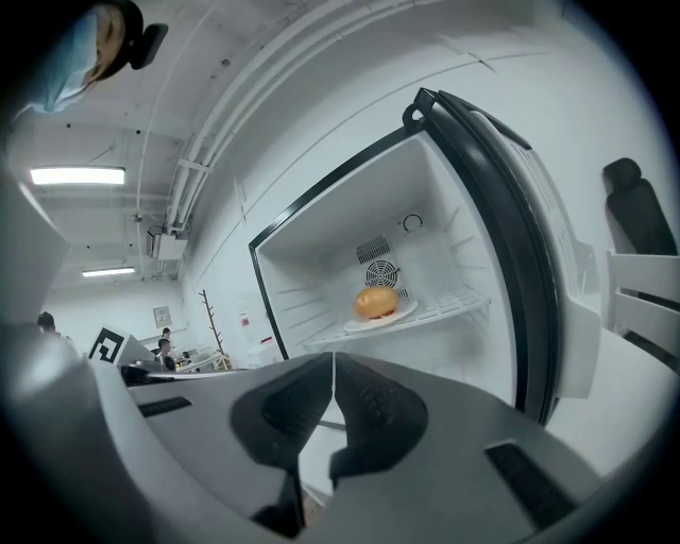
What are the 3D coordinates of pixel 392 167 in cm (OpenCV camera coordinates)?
(8.3, -15.8, 20.7)

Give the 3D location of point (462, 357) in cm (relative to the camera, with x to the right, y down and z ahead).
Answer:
(29.5, 19.7, 29.5)

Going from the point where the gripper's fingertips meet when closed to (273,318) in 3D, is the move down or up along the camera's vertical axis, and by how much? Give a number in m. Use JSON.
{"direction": "down", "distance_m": 0.041}

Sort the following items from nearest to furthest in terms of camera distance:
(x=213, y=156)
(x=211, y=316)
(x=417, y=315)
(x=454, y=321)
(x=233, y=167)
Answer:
(x=417, y=315) < (x=454, y=321) < (x=213, y=156) < (x=233, y=167) < (x=211, y=316)

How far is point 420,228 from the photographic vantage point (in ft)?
1.149

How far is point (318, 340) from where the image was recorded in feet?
1.070

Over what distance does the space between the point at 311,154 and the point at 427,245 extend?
1.149 metres

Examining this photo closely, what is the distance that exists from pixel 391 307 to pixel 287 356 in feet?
0.763

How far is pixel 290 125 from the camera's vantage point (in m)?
1.106

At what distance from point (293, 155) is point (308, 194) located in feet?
4.086

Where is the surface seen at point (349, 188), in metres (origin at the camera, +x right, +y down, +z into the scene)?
(0.019, -0.133, 0.235)

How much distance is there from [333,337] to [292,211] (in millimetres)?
250

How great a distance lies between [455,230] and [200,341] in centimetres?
411.9

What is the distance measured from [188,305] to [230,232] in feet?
9.011

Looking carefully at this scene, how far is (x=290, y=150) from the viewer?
1.135 meters

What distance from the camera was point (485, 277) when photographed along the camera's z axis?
166 mm

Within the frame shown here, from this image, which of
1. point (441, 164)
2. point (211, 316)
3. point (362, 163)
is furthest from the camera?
point (211, 316)

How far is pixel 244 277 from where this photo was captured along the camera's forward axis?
1.532 metres

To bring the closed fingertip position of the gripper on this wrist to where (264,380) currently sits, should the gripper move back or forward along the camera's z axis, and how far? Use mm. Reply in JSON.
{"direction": "back", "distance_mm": 42}

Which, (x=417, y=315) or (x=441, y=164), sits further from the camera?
(x=417, y=315)

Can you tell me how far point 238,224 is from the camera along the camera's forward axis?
1.541 meters

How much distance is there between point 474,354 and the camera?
0.904ft

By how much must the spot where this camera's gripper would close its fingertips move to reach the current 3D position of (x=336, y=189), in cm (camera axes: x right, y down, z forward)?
(0.6, -18.2, 12.4)

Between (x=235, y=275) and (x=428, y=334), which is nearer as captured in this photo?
(x=428, y=334)

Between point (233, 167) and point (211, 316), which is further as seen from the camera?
point (211, 316)

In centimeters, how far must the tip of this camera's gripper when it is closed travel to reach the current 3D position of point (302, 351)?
26.4

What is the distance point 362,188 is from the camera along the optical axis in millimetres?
244
